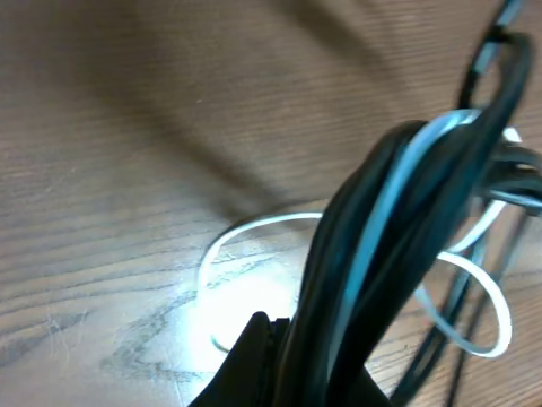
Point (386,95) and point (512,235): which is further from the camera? Point (512,235)
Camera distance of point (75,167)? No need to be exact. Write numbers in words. One hundred ninety-six millimetres
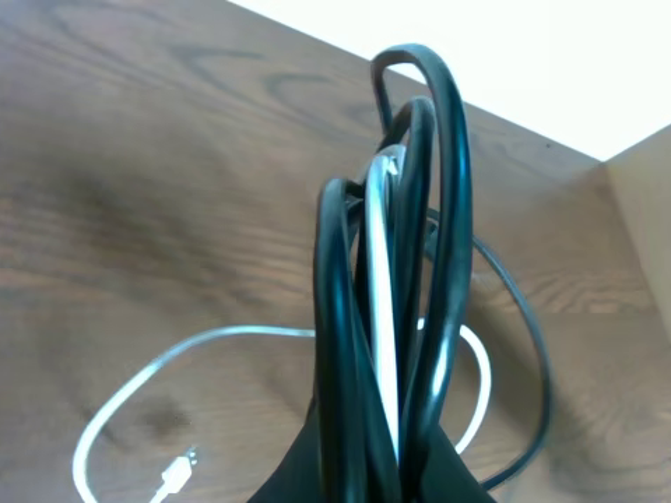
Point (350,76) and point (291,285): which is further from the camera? Point (350,76)
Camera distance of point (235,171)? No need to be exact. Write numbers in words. Four hundred thirty-two millimetres
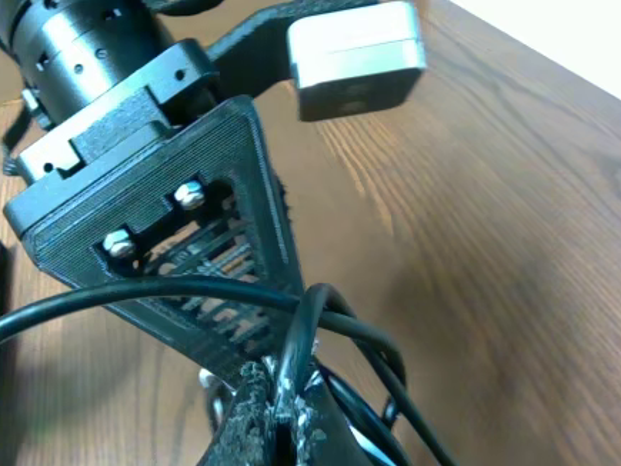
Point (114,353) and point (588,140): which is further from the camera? Point (588,140)
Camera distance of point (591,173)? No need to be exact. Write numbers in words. Five hundred seven millimetres
